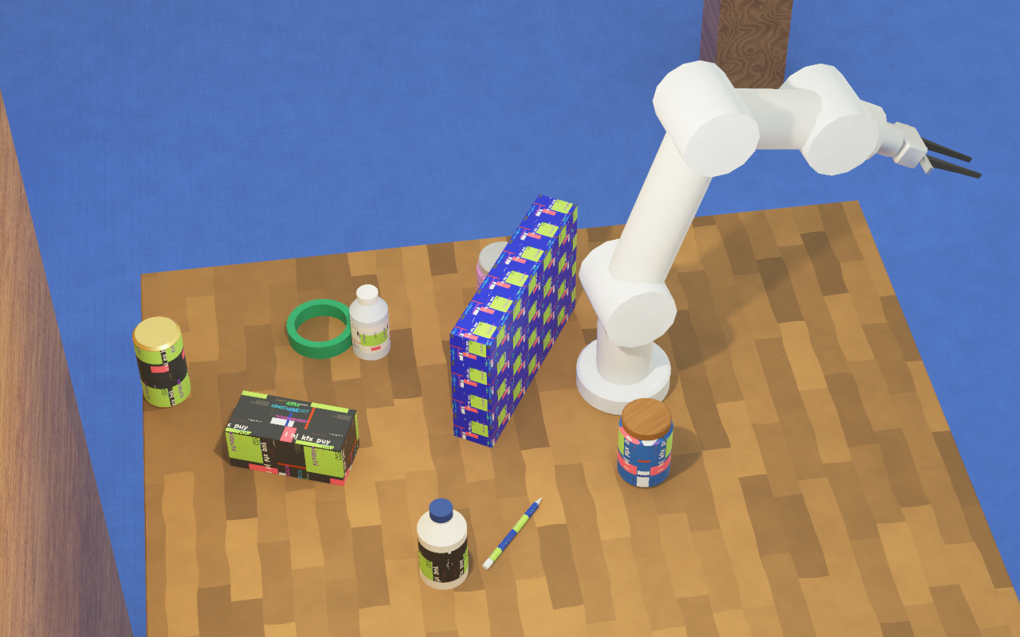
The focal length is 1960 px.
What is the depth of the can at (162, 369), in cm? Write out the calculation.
Real size ≈ 13.2 cm
Edge pixels: (152, 317), (170, 406)
Size in the image = √((170 - 152)² + (406 - 317)²) = 91 px
Depth = focal length · real size / size in the image = 1960 · 13.2 / 91 = 284.3 cm
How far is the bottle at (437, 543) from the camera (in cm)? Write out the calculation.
Real size ≈ 6.1 cm
Edge pixels: (418, 545), (467, 542)
Size in the image = √((467 - 418)² + (545 - 542)²) = 49 px
Depth = focal length · real size / size in the image = 1960 · 6.1 / 49 = 244.0 cm
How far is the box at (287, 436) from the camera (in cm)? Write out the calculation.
Real size ≈ 17.7 cm
Edge pixels: (227, 425), (357, 449)
Size in the image = √((357 - 227)² + (449 - 425)²) = 132 px
Depth = focal length · real size / size in the image = 1960 · 17.7 / 132 = 262.8 cm
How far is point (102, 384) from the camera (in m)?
4.060
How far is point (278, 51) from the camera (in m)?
4.847
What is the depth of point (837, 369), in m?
2.794
